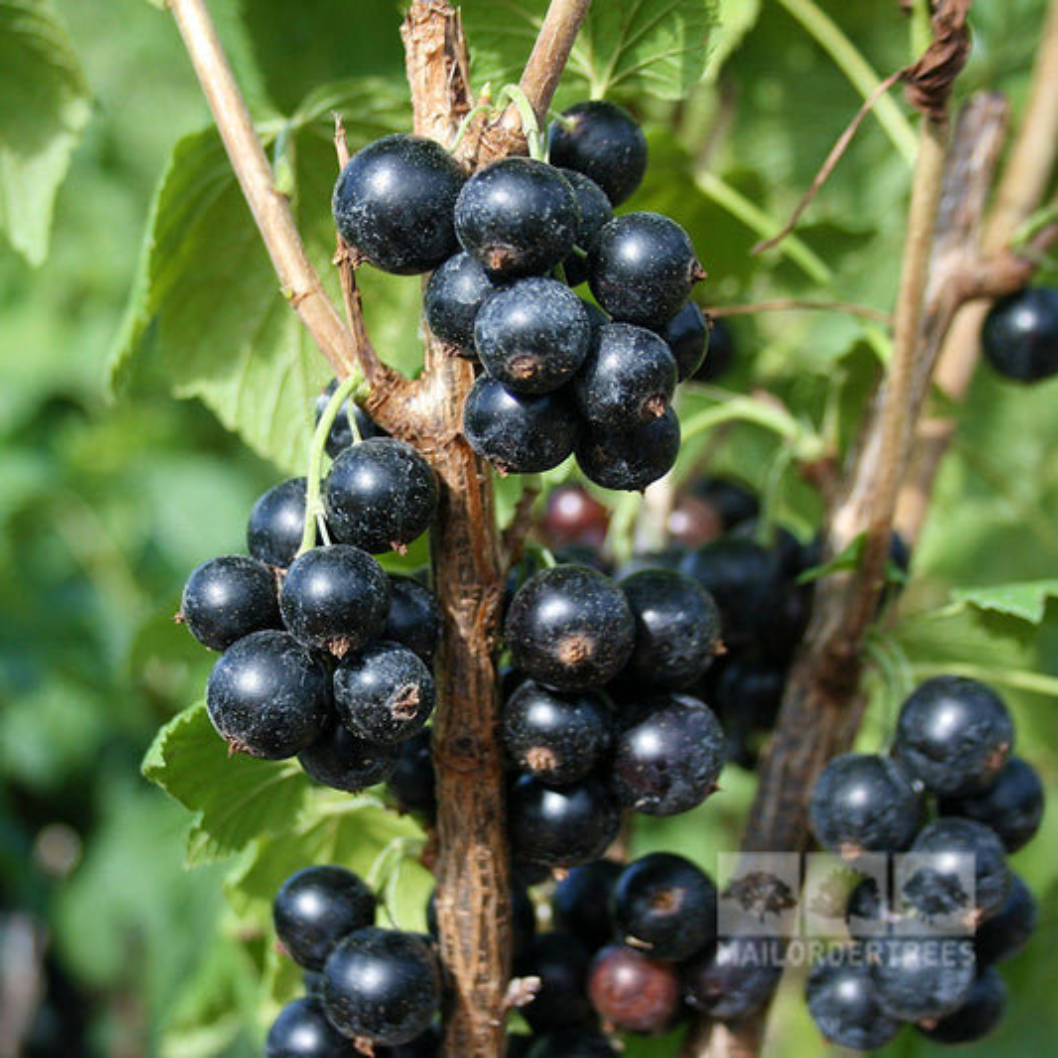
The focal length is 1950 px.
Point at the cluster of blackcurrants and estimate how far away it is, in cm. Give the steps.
Location: (532, 296)
Edges: (401, 133), (671, 463)
Apparent size = √((671 - 401)² + (463 - 133)²) = 426 px
Real size ≈ 3.7 cm
Depth = focal length × real size / apparent size = 1950 × 3.7 / 426 = 16.9 cm
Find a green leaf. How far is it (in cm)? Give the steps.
Location: (223, 787)
Edges: (155, 739), (282, 830)
Apparent size = √((282 - 155)² + (830 - 739)²) = 156 px
Real size ≈ 1.6 cm
Depth = focal length × real size / apparent size = 1950 × 1.6 / 156 = 20.0 cm
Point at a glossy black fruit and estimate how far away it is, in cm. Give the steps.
Location: (399, 203)
Edges: (397, 133), (401, 274)
Apparent size = √((401 - 397)² + (274 - 133)²) = 141 px
Real size ≈ 1.2 cm
Depth = focal length × real size / apparent size = 1950 × 1.2 / 141 = 16.6 cm
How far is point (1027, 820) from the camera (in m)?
0.218
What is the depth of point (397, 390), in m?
0.181
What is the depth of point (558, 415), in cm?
17.1
